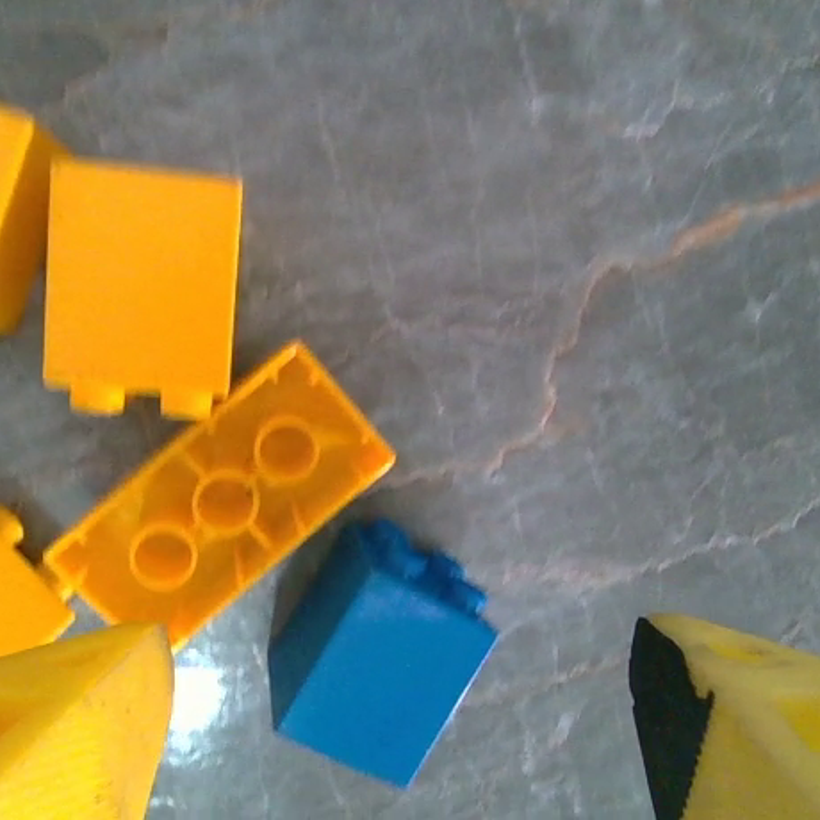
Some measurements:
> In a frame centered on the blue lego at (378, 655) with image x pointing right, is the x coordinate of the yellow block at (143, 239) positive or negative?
negative
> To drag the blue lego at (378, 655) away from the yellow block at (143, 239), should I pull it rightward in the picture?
yes
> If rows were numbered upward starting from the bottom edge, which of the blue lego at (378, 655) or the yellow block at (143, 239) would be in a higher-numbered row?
the yellow block
